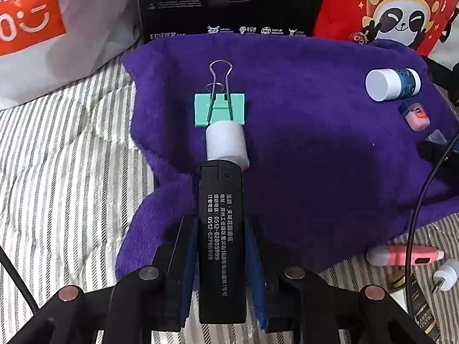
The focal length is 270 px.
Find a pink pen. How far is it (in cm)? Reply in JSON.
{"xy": [406, 255], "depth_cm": 15.7}
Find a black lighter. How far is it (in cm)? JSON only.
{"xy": [221, 244], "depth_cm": 11.1}
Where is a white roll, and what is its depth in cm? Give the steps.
Position in the image: (227, 145)
Edge pixels: (206, 146), (245, 145)
Size in pixels = sqrt((245 - 206)^2 + (146 - 145)^2) = 39 px
Real size: about 2.8 cm
Distance from the camera = focal length * real size / size in pixels = 270 * 2.8 / 39 = 19.4 cm
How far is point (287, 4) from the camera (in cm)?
26.1
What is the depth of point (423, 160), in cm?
22.1
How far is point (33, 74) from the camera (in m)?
0.198
